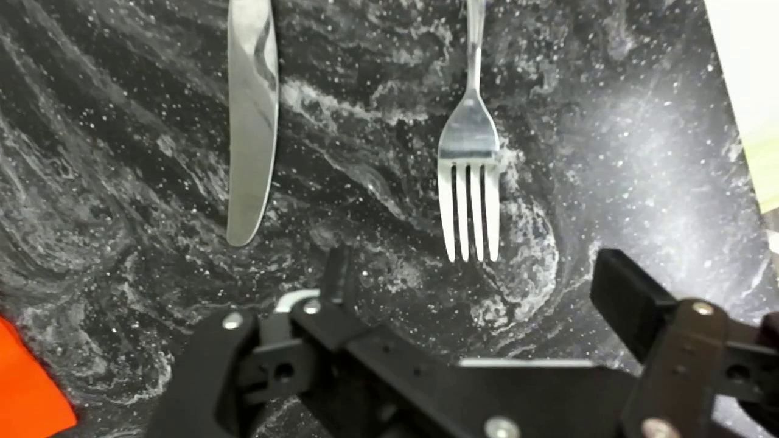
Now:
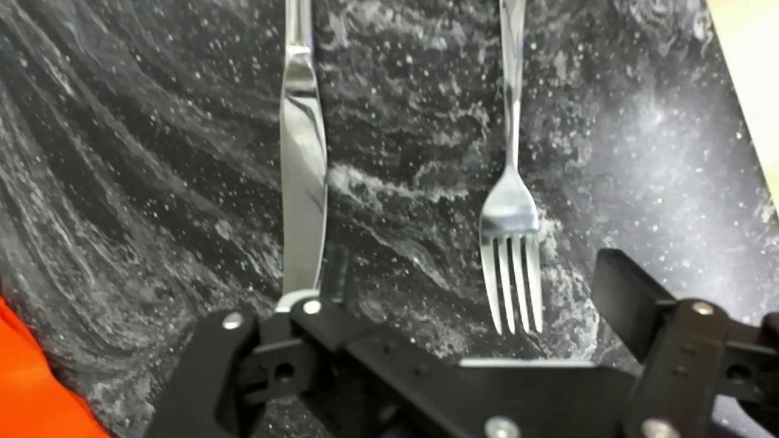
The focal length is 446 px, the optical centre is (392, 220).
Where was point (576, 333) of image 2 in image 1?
[534, 271]
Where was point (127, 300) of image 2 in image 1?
[60, 218]
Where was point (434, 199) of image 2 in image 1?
[392, 122]
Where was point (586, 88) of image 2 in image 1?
[555, 9]
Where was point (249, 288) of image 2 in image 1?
[193, 210]
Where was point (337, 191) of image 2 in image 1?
[289, 108]
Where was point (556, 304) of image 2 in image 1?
[515, 240]
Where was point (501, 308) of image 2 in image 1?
[457, 241]
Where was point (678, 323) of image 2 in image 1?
on the gripper
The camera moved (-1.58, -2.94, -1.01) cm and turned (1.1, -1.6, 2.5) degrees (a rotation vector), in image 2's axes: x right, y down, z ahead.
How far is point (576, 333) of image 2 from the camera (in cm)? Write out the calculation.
Same point in image 1: (534, 271)
Lens distortion: small
Without the rotation = (534, 271) rotated by (-1.1, 1.6, -2.5) degrees = (550, 274)
Shift in y = 274 − 333 = -59 px
Pixels from centre = 274 − 220 = 54 px
Depth = (focal length × move down − pixels from centre × move ahead) ÷ shift = (446 × (-2.94) − 54 × (-1.01)) ÷ (-59) = (-1311.24 − (-54.54)) ÷ (-59) = -1256.7 ÷ (-59) = 21.3 cm
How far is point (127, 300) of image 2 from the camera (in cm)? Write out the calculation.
Same point in image 1: (60, 218)
Lens distortion: small
Without the rotation = (60, 218) rotated by (-1.1, 1.6, -2.5) degrees = (79, 240)
Shift in y = 240 − 300 = -60 px
Pixels from centre = 240 − 220 = 20 px
Depth = (focal length × move down − pixels from centre × move ahead) ÷ shift = (446 × (-2.94) − 20 × (-1.01)) ÷ (-60) = (-1311.24 − (-20.2)) ÷ (-60) = -1291.04 ÷ (-60) = 21.5 cm
